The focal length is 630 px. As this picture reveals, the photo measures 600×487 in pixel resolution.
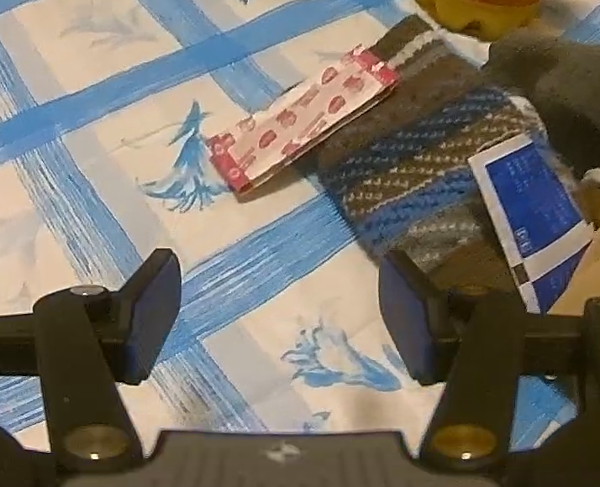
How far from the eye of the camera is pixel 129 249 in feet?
0.83

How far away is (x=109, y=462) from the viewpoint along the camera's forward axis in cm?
6.1

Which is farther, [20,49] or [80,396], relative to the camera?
[20,49]

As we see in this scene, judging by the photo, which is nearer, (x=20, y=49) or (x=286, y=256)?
(x=286, y=256)

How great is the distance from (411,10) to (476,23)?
42 mm

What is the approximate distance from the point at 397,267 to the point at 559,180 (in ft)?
0.50

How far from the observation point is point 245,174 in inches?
10.61

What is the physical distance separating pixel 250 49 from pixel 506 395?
291 millimetres

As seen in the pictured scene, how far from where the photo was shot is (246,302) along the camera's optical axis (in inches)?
9.78

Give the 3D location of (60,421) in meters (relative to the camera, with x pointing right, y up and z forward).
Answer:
(-0.027, -0.021, 0.066)

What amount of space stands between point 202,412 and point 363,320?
0.07m

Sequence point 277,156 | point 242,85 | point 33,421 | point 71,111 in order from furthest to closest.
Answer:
1. point 242,85
2. point 71,111
3. point 277,156
4. point 33,421

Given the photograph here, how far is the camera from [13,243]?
24.7 centimetres

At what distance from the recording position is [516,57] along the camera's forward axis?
0.29 metres

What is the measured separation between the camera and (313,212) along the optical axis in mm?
276

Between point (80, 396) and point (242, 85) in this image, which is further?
point (242, 85)

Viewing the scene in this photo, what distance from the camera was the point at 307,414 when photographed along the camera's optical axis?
0.742 feet

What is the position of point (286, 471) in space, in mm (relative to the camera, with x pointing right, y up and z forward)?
(-1, -23, 60)

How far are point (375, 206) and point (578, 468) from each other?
0.21 meters

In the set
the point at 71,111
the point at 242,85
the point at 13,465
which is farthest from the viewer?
the point at 242,85

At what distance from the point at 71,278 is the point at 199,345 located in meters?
0.06

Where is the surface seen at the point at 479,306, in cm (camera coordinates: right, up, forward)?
(2.8, -1.1, 9.6)

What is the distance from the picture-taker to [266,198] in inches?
10.90
